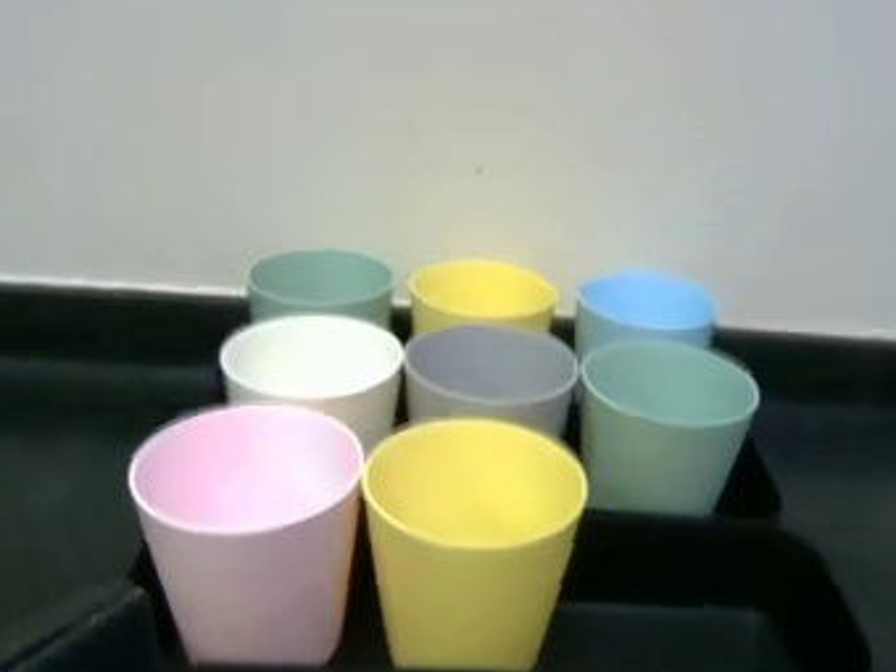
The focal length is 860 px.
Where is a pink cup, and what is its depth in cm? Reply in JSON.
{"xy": [246, 473], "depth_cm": 30.7}
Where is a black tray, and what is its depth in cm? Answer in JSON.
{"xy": [702, 652], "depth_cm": 34.1}
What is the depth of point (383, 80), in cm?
44.7
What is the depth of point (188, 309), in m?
0.489
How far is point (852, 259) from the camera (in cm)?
50.3
